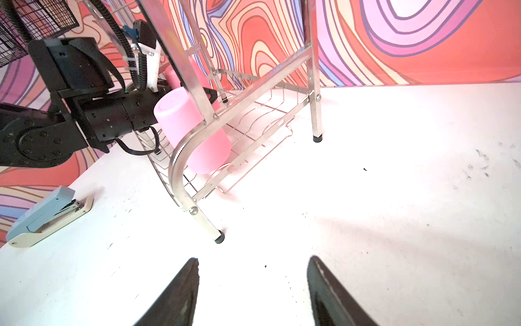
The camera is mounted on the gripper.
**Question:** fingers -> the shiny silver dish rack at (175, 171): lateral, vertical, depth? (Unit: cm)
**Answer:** Left by 7.0 centimeters; up by 0.1 centimeters; forward by 9.3 centimeters

